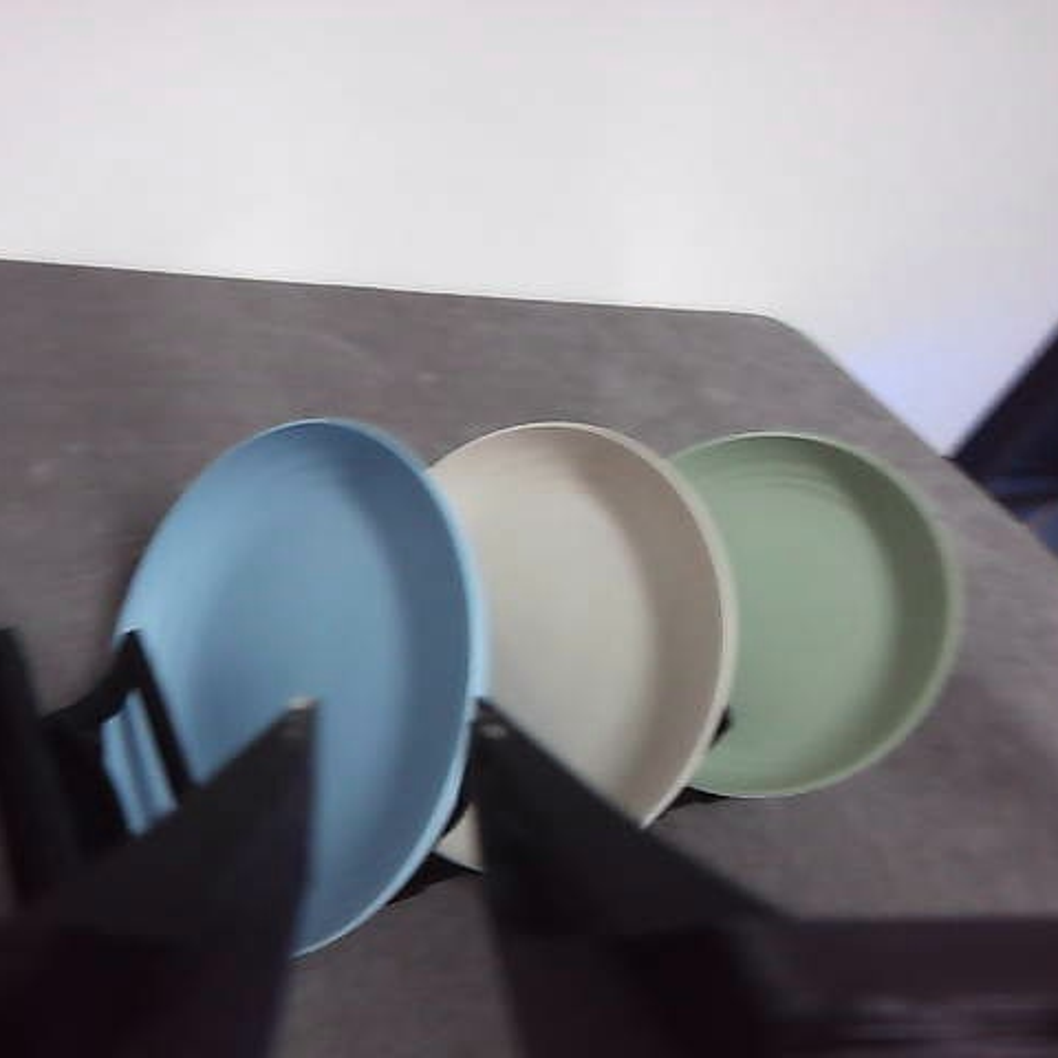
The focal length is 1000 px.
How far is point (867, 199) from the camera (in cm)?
108.8
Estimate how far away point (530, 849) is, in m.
0.096
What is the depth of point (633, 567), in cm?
44.2
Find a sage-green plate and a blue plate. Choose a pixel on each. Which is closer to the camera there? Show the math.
Sage-green plate: at (840, 556), depth ≈ 53.9 cm
Blue plate: at (311, 571), depth ≈ 41.7 cm
Compare the depths: 41.7 < 53.9
Closer to the camera: blue plate
